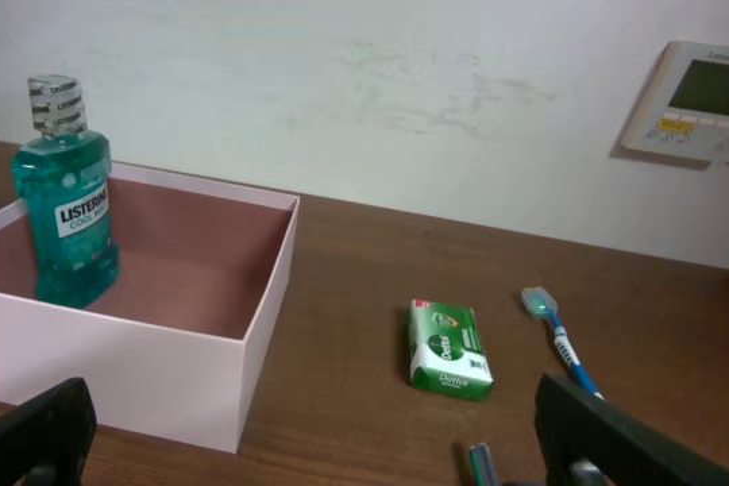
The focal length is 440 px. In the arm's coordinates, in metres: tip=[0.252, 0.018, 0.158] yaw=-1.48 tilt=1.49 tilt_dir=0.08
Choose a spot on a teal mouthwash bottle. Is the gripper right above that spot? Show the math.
Teal mouthwash bottle: pixel (62, 162)
Going straight down, the gripper lands: below the picture
Gap right in the picture: about -0.158 m
Gap up in the picture: about 0.213 m
Picture right, in the arm's axes = (cos(yaw), sin(yaw)) = (cos(-1.48), sin(-1.48)) = (0.091, -0.996)
Picture up, in the arm's axes = (-sin(yaw), cos(yaw)) = (0.996, 0.091)
Move = gap right * picture right + gap up * picture up = -0.158 * (0.091, -0.996) + 0.213 * (0.996, 0.091) = (0.198, 0.177) m
Target = tip + move = (0.252, 0.018) + (0.198, 0.177) = (0.450, 0.195) m
Length of the move = sqrt(0.198^2 + 0.177^2) = 0.266 m
Lined up (within 0.02 m)? 0.266 >= 0.02, so no
